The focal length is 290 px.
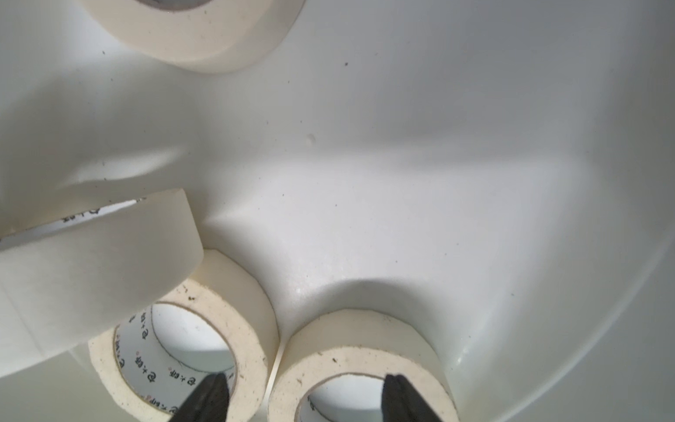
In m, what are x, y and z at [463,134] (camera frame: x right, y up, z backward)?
(0.068, 0.039, -0.172)

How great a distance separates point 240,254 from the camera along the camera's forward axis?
0.19 m

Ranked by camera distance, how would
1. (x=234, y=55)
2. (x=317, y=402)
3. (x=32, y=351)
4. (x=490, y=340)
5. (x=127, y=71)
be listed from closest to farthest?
1. (x=32, y=351)
2. (x=234, y=55)
3. (x=127, y=71)
4. (x=490, y=340)
5. (x=317, y=402)

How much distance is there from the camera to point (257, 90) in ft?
0.55

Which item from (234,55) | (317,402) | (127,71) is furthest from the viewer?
(317,402)

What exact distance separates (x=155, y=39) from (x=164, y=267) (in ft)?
0.33

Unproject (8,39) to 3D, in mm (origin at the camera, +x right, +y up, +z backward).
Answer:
(-171, 83, -140)

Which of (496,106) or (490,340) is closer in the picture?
(496,106)

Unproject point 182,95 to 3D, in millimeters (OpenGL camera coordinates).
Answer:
(-92, 63, -168)

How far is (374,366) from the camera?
0.17m

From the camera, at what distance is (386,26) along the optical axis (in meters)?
0.16

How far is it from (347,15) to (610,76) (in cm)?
13.6

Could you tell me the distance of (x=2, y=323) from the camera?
8.8 centimetres

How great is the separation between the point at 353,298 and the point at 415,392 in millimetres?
117

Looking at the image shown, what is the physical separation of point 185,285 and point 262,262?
0.05 meters

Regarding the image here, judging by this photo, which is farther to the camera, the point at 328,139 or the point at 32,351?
the point at 328,139

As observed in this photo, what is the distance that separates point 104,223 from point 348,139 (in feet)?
0.41

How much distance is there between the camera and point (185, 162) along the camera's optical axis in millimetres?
176

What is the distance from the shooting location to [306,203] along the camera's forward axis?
181mm

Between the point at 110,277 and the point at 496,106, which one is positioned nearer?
the point at 110,277

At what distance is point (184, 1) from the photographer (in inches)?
6.22

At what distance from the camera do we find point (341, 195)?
18.0cm

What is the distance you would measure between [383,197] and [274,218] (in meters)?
0.07
